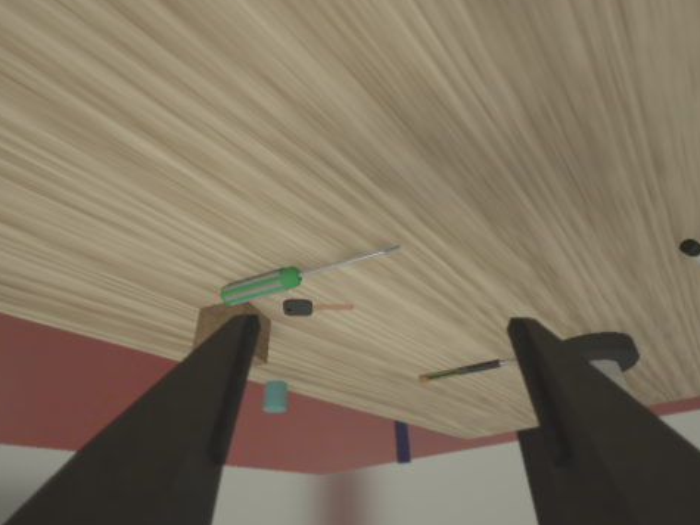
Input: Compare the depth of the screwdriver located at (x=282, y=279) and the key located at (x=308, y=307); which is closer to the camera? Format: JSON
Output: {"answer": "screwdriver"}
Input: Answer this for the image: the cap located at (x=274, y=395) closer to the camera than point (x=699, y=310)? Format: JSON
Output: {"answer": false}
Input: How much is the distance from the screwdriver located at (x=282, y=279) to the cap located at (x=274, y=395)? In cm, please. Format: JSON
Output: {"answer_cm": 22.1}
